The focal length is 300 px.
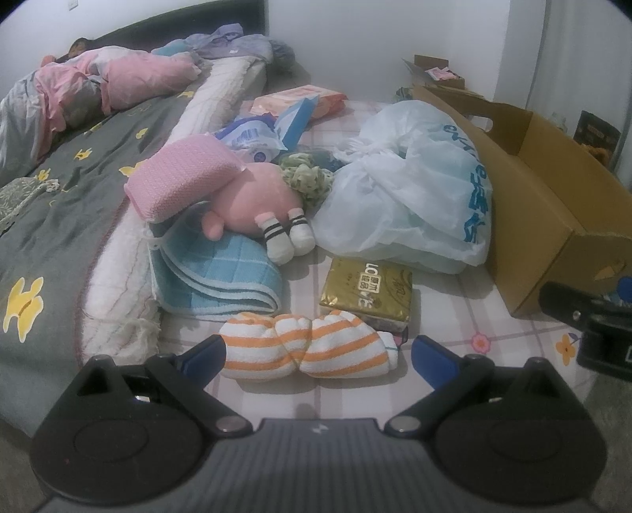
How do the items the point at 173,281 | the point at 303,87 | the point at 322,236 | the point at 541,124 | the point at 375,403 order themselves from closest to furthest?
the point at 375,403, the point at 173,281, the point at 322,236, the point at 541,124, the point at 303,87

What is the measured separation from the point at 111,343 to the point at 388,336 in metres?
0.211

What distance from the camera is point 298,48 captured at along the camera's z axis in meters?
1.566

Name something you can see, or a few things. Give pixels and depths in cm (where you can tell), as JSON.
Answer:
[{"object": "grey quilt", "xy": [67, 190]}, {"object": "striped towel roll", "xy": [306, 345], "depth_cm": 19.3}]

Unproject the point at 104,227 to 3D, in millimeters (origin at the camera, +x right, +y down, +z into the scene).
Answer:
(-216, -40, 235)

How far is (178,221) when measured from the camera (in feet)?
0.825

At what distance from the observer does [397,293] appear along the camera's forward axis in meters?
0.234

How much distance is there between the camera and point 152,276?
0.725 feet

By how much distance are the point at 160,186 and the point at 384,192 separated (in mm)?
199

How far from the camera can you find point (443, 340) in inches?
9.23

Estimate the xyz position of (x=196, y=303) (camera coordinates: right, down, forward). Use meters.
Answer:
(-0.112, 0.032, 0.249)

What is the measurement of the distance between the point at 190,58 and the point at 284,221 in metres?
1.193

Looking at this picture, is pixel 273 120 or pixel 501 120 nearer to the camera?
pixel 273 120

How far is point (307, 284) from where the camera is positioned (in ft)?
0.907

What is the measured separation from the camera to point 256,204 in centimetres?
26.8

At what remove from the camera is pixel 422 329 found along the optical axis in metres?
0.243

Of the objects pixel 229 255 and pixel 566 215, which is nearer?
pixel 229 255

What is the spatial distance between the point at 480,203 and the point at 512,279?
0.281ft
